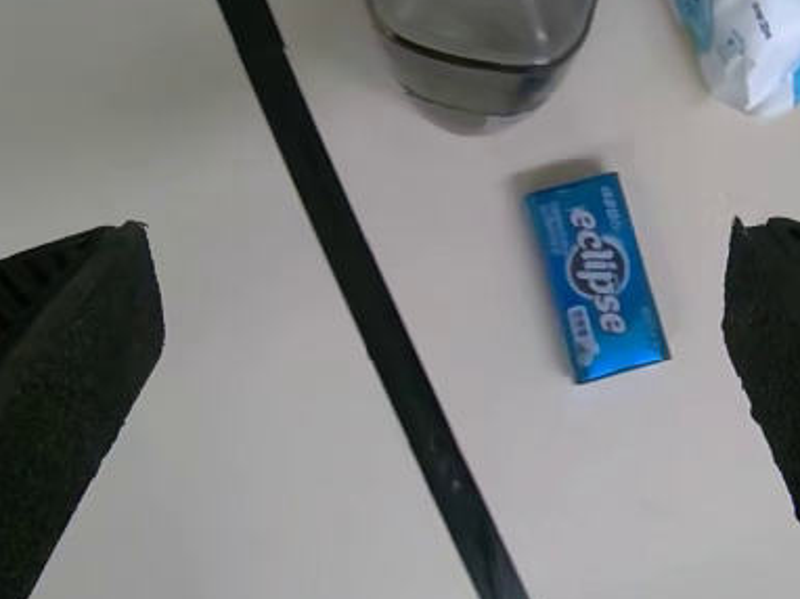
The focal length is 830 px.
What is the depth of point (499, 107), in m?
0.28
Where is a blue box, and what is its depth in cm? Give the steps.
Position in the image: (581, 218)
Opposite edges: (570, 184), (623, 369)
Size in pixels = sqrt((623 - 570)^2 + (369 - 184)^2) = 192 px
Physical size: about 7.5 cm
Depth = focal length * physical size / size in pixels = 830 * 7.5 / 192 = 32.4 cm
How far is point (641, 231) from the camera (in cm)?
35.1
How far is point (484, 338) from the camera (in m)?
0.34
